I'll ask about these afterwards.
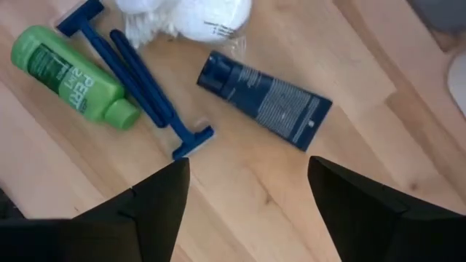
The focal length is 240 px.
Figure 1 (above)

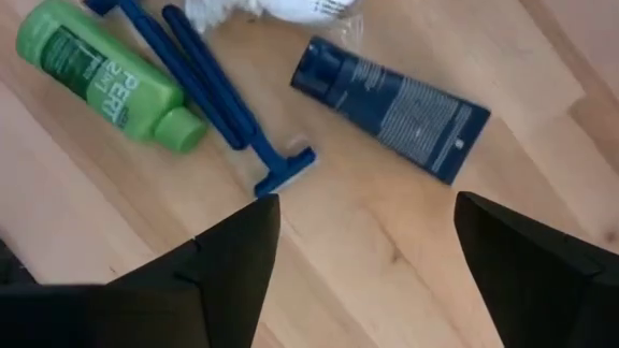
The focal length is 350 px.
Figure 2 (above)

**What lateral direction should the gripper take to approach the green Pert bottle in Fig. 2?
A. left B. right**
A

